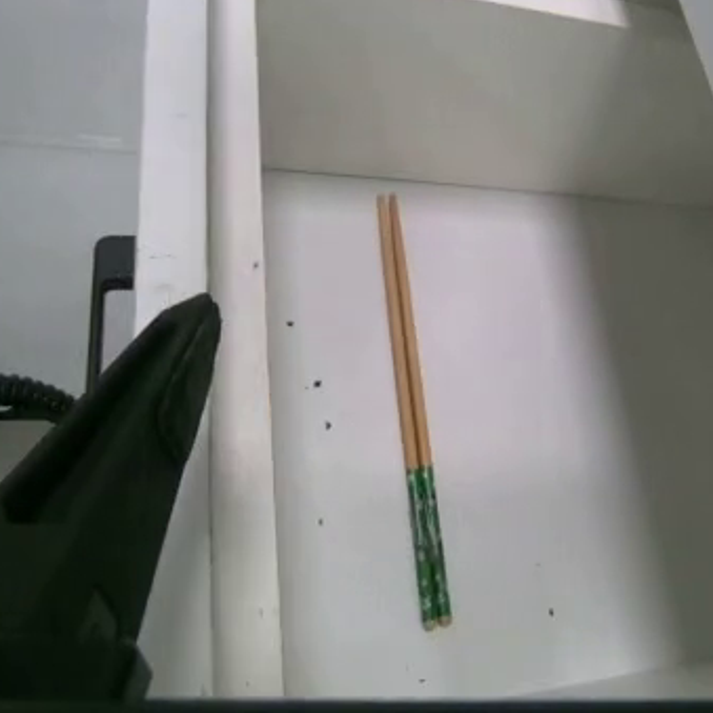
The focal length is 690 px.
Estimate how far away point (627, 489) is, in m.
0.370
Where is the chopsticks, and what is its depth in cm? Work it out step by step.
Location: (406, 396)
Edge pixels: (384, 197), (437, 627)
Size in the image = sqrt((437 - 384)**2 + (627 - 197)**2) = 433 px
Actual size ~ 23.2 cm
Distance from the camera = focal length * actual size / size in the image = 690 * 23.2 / 433 = 37.0 cm
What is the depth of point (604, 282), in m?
0.423
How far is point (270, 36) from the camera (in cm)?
30.4
